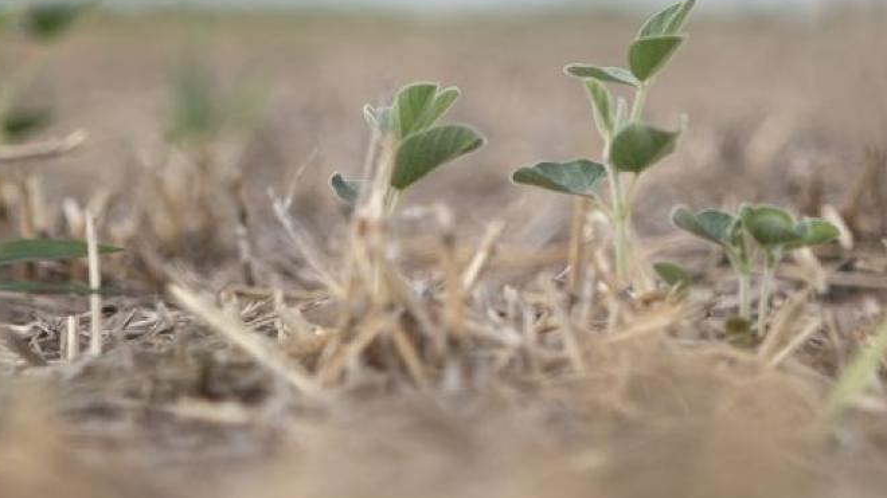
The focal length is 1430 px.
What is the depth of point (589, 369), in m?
0.468
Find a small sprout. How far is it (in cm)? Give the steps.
Location: (618, 129)
Endpoints: (616, 274), (664, 8)
Apparent size = sqrt((664 - 616)**2 + (274 - 8)**2) = 270 px
Real size ~ 9.4 cm
Distance = focal length * real size / apparent size = 1430 * 9.4 / 270 = 49.8 cm
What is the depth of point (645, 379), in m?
0.454
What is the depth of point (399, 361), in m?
0.463
